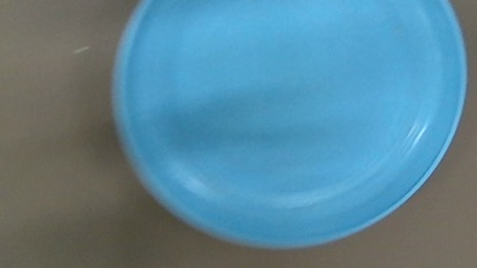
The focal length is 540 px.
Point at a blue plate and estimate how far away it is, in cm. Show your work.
Pixel: (288, 78)
Endpoints: (113, 83), (466, 83)
Size in pixels = 466 − 113 = 353 px
Real size ≈ 20.3 cm
Distance = focal length × real size / size in pixels = 540 × 20.3 / 353 = 31.1 cm
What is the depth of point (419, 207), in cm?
37.0
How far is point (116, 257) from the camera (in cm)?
36.8
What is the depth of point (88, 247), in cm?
36.4
